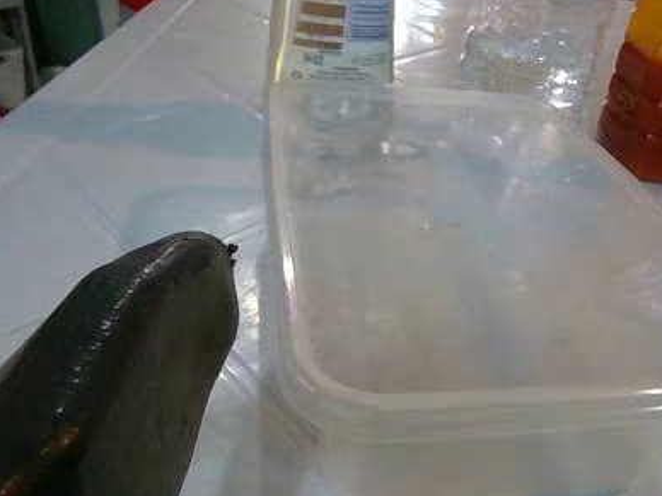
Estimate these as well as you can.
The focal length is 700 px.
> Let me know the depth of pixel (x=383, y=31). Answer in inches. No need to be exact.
12 inches
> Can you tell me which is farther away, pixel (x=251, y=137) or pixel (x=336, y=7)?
Pixel (x=251, y=137)
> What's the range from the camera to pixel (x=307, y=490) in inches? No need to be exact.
6 inches
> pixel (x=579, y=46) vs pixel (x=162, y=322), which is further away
Pixel (x=579, y=46)
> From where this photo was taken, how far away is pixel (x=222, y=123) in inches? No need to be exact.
13 inches
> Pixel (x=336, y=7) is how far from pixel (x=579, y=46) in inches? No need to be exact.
4 inches
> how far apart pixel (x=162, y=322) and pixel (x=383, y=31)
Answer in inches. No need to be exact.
9 inches
